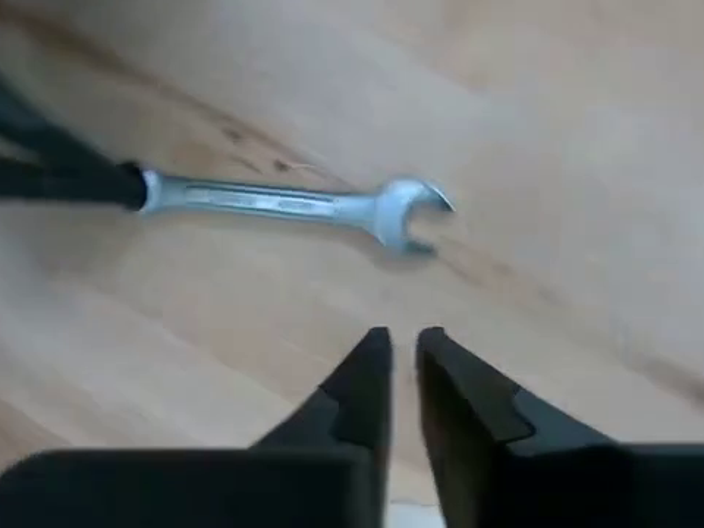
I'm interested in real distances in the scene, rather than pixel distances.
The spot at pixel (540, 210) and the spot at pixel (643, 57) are 5.0 cm apart.
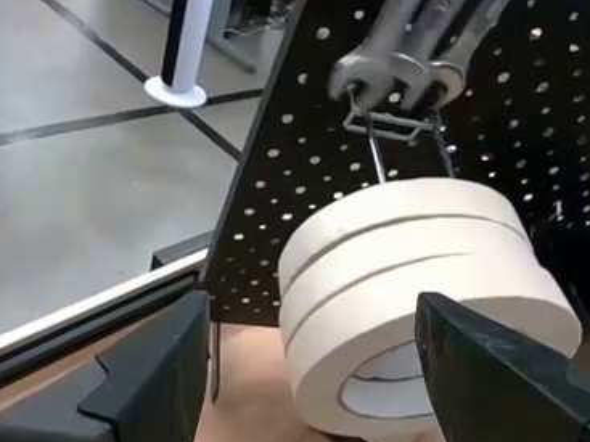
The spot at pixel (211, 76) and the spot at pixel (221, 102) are 28.4 cm apart.
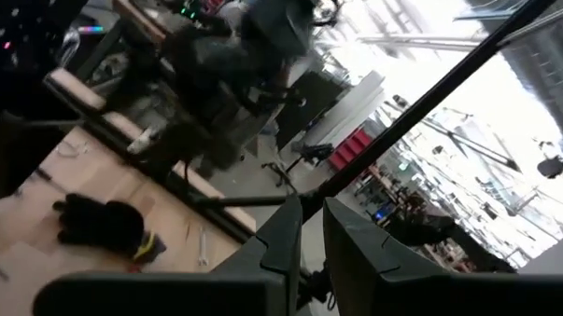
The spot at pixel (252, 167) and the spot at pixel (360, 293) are 385.1 cm apart.
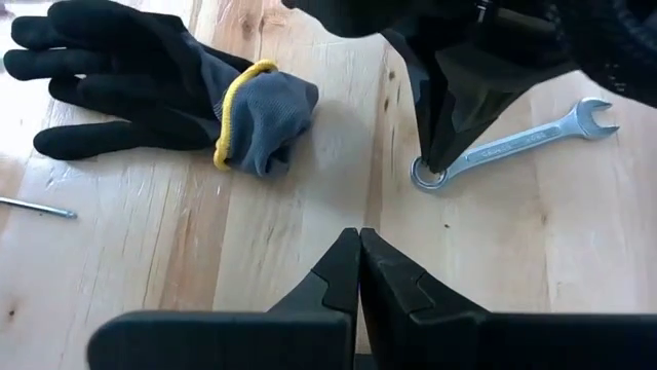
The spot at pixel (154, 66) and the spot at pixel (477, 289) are 20.7 cm apart.
